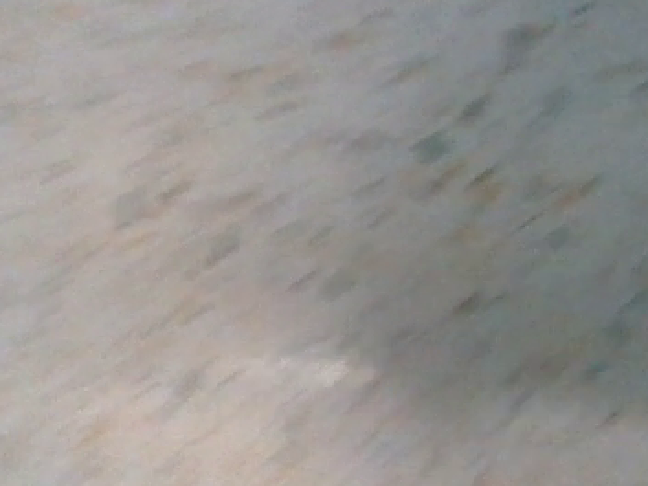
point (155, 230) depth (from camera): 11.2 centimetres
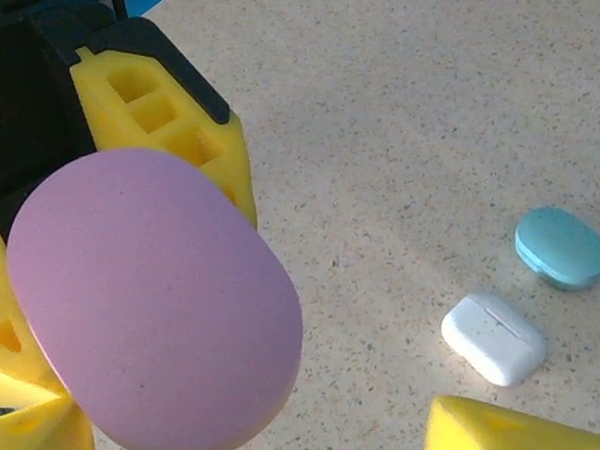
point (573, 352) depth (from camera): 35.0 centimetres
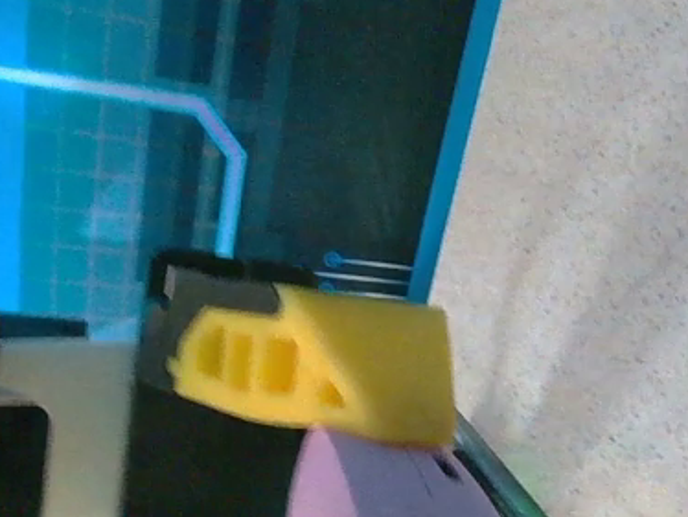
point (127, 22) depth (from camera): 67.8 centimetres
